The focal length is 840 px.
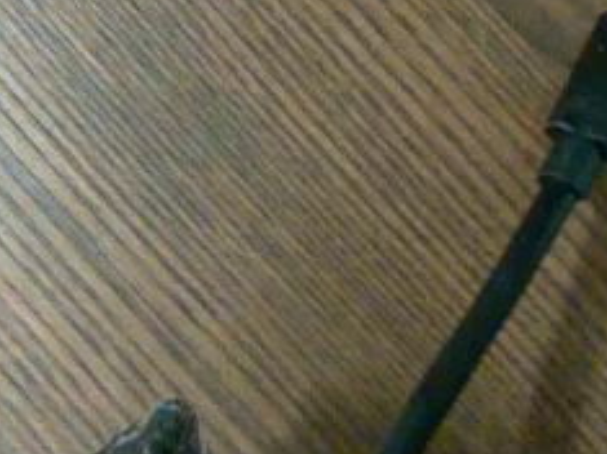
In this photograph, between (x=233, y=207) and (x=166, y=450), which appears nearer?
(x=166, y=450)

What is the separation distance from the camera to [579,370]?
0.108 meters

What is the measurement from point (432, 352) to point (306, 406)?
1.8 cm

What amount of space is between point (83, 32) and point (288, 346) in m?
0.050

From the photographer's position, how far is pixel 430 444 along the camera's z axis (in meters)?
0.110

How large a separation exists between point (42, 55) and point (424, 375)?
0.066 m

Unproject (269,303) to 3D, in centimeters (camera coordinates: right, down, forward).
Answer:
(-0.4, 1.0, 11.3)

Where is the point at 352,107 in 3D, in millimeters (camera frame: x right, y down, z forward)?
(7, -16, 112)

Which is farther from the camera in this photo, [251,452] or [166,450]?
[251,452]

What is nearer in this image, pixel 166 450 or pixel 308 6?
pixel 166 450

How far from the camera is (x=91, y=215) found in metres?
0.116

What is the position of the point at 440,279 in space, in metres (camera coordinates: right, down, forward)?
(0.018, 0.007, 0.110)

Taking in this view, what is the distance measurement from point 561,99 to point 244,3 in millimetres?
45

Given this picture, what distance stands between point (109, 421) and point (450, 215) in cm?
5.1

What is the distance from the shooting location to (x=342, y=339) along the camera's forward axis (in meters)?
0.112

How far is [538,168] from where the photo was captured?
10.9cm

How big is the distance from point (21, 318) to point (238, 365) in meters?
0.029

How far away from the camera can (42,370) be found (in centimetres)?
11.6

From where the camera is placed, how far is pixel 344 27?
11.2 centimetres

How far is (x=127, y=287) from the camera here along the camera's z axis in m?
0.115

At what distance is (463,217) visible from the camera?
11.0 cm
